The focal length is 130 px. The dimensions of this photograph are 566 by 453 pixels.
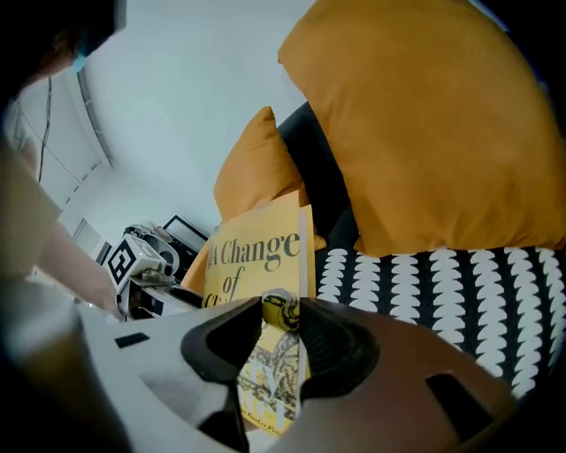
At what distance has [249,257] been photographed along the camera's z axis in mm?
126

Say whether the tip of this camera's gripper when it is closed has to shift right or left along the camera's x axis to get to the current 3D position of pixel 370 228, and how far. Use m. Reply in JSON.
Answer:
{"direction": "right", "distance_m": 0.137}

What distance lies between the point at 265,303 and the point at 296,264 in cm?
4.3

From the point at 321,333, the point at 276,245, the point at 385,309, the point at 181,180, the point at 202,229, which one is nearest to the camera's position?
the point at 321,333

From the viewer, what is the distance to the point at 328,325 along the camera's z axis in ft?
0.212

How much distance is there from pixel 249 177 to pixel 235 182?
0.066 m

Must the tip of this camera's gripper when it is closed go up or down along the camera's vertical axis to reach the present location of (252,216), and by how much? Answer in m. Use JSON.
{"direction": "up", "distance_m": 0.065}

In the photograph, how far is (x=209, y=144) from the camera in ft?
1.799

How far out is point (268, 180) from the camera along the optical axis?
292mm

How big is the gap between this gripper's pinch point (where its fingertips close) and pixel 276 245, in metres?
0.039

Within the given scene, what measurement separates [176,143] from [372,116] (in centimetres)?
96.7

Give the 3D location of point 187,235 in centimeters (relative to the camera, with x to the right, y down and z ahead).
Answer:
(-136.4, 11.2, 166.3)

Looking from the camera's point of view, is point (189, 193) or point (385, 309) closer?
point (385, 309)

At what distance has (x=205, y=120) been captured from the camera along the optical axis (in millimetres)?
441

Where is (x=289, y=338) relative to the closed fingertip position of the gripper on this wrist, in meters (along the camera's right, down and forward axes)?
(0.012, 0.037, -0.016)

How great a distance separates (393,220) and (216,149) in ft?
2.412

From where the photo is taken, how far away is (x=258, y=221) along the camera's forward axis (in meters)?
0.134

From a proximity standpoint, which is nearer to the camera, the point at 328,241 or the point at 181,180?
the point at 328,241

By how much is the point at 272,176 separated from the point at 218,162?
20.45 inches

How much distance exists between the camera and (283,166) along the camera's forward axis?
0.961 ft

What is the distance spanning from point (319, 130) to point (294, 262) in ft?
1.051

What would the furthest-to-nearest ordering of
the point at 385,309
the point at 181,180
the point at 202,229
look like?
the point at 202,229 > the point at 181,180 > the point at 385,309

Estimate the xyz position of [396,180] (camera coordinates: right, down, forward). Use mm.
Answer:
(130, -54, 123)

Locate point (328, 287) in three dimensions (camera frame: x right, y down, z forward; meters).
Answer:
(0.085, 0.112, 0.234)

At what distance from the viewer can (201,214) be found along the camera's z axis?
128.6 cm

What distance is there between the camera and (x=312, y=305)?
0.275 feet

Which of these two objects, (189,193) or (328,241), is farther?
(189,193)
